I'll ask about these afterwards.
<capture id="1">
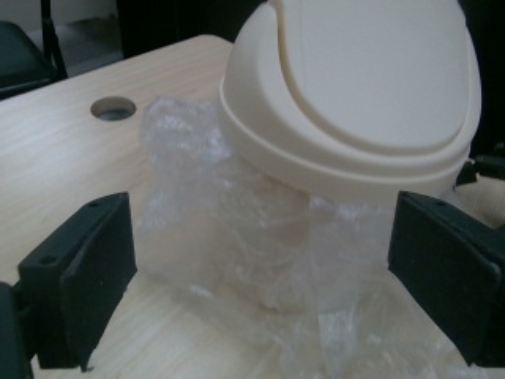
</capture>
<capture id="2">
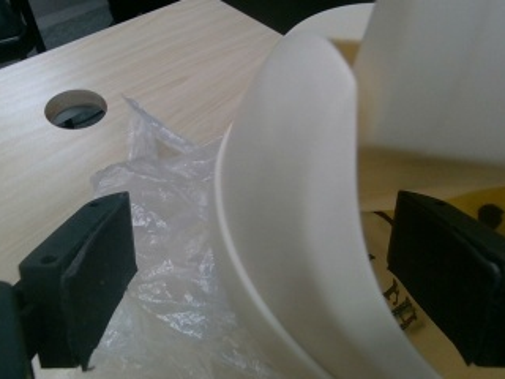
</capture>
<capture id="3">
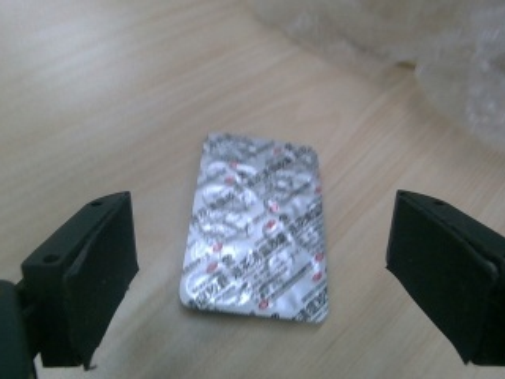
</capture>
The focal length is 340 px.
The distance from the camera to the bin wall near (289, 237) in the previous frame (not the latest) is 6.8 centimetres.
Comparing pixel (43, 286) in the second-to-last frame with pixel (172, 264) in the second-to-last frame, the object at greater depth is pixel (172, 264) in the second-to-last frame.
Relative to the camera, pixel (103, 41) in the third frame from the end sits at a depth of 179.5 centimetres.
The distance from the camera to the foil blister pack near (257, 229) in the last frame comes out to 14.6 centimetres.
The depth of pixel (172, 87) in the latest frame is 19.4 centimetres.
